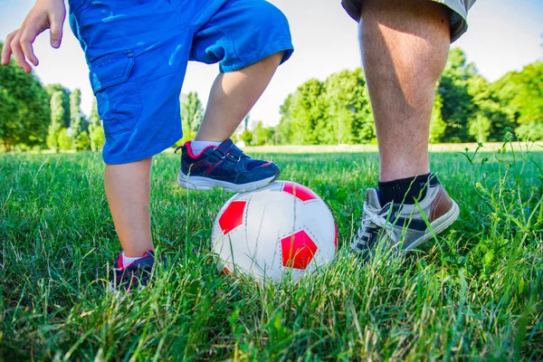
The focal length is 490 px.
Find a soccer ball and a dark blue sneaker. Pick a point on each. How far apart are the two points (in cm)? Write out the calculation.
Soccer ball: at (274, 233), depth ~ 76.1 cm
Dark blue sneaker: at (223, 169), depth ~ 85.9 cm
Offset in the image plane ~ 13.4 cm
Depth offset = 85.9 - 76.1 = 9.8 cm
Straight-line distance = sqrt(offset in the image plane**2 + depth offset**2) = sqrt(13.4**2 + 9.8**2) = 16.6 cm
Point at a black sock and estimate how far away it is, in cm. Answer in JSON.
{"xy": [404, 190], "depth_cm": 85.0}
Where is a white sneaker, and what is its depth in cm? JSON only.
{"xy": [404, 221], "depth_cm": 84.3}
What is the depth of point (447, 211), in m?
0.867
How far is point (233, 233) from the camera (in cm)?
77.7
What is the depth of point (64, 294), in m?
0.656
